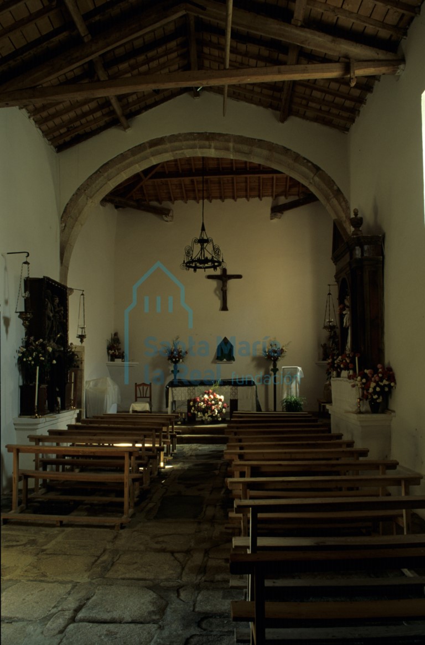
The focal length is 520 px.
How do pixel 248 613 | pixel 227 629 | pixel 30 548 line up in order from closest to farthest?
1. pixel 248 613
2. pixel 227 629
3. pixel 30 548

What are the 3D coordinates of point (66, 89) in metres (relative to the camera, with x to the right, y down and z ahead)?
(-1.73, -2.76, 6.16)

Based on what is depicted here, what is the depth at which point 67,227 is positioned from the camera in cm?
851

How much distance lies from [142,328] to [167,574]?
10.6 metres

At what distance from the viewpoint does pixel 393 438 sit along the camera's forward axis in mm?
5898

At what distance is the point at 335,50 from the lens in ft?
19.2

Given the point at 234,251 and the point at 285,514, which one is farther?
the point at 234,251

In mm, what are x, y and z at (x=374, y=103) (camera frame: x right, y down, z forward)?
(2082, -2812, 6672)

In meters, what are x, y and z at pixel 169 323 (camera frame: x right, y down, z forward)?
(-1.15, 0.04, 13.78)

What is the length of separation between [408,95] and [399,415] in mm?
3412

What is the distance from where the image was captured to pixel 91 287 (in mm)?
12016

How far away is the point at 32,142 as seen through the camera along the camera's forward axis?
7.39 m

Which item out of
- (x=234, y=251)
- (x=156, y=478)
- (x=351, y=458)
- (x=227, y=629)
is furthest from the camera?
(x=234, y=251)

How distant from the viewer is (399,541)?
236 cm

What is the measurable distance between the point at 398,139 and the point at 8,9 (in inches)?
171

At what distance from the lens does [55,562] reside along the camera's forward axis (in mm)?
3695

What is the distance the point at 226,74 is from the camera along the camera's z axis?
19.9 feet

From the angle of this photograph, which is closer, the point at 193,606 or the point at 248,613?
the point at 248,613

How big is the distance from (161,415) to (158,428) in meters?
1.41

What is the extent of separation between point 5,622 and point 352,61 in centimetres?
609

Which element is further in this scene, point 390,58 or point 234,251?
point 234,251

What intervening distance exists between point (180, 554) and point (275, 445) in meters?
1.73

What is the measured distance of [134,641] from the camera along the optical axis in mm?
2559
